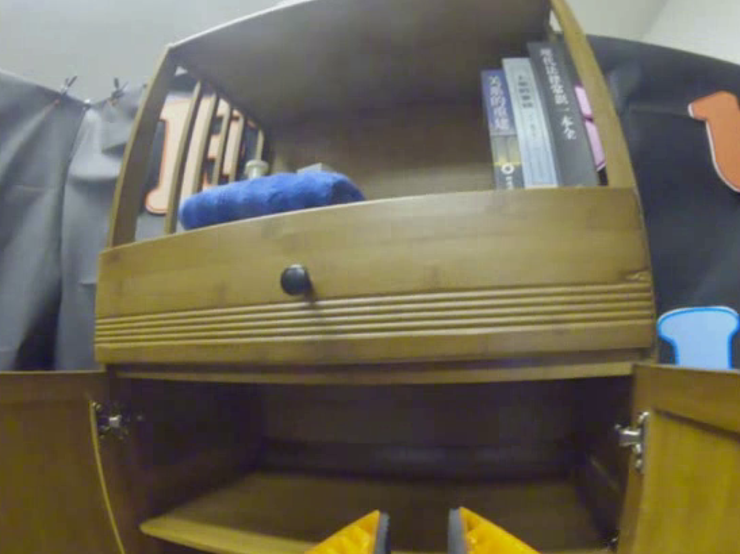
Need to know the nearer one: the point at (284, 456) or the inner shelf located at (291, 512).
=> inner shelf located at (291, 512)
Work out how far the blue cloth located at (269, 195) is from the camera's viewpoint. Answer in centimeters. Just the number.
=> 42.9
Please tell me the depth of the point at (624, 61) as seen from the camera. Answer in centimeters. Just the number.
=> 78.0
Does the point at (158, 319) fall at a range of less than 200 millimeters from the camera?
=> No.
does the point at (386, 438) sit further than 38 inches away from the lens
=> No.
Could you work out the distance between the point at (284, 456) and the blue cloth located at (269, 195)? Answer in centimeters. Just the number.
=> 51.7
